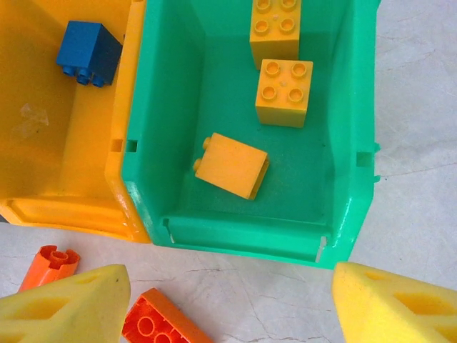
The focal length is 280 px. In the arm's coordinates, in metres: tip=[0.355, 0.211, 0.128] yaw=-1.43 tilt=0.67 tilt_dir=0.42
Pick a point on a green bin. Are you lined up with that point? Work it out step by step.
Green bin: pixel (243, 239)
Spot straight below the gripper: (257, 254)
Error right in the picture ≈ -0.008 m
Error up in the picture ≈ 0.009 m
Picture right, in the arm's axes = (cos(yaw), sin(yaw)) = (cos(-1.43), sin(-1.43)) = (0.140, -0.990)
Picture up, in the arm's axes = (-sin(yaw), cos(yaw)) = (0.990, 0.140)
Move = error right × picture right + error up × picture up = -0.008 × (0.140, -0.990) + 0.009 × (0.990, 0.140) = (0.008, 0.009) m
Goal = tip + move = (0.355, 0.211) + (0.008, 0.009) = (0.363, 0.220) m
Distance to move = √(0.008² + 0.009²) = 0.012 m
Lined up (within 0.02 m)? 0.012 < 0.02, so yes
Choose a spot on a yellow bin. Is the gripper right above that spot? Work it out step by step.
Yellow bin: pixel (71, 207)
Spot straight below the gripper: (257, 254)
Error right in the picture ≈ -0.124 m
Error up in the picture ≈ 0.030 m
Picture right, in the arm's axes = (cos(yaw), sin(yaw)) = (cos(-1.43), sin(-1.43)) = (0.140, -0.990)
Picture up, in the arm's axes = (-sin(yaw), cos(yaw)) = (0.990, 0.140)
Move = error right × picture right + error up × picture up = -0.124 × (0.140, -0.990) + 0.030 × (0.990, 0.140) = (0.012, 0.127) m
Goal = tip + move = (0.355, 0.211) + (0.012, 0.127) = (0.367, 0.338) m
Distance to move = √(0.012² + 0.127²) = 0.128 m
Lined up (within 0.02 m)? 0.128 ≥ 0.02, so no
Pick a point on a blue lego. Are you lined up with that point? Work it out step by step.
Blue lego: pixel (89, 51)
Spot straight below the gripper: (257, 254)
Error right in the picture ≈ -0.127 m
Error up in the picture ≈ 0.151 m
Picture right, in the arm's axes = (cos(yaw), sin(yaw)) = (cos(-1.43), sin(-1.43)) = (0.140, -0.990)
Picture up, in the arm's axes = (-sin(yaw), cos(yaw)) = (0.990, 0.140)
Move = error right × picture right + error up × picture up = -0.127 × (0.140, -0.990) + 0.151 × (0.990, 0.140) = (0.132, 0.147) m
Goal = tip + move = (0.355, 0.211) + (0.132, 0.147) = (0.487, 0.358) m
Distance to move = √(0.132² + 0.147²) = 0.198 m
Lined up (within 0.02 m)? 0.198 ≥ 0.02, so no
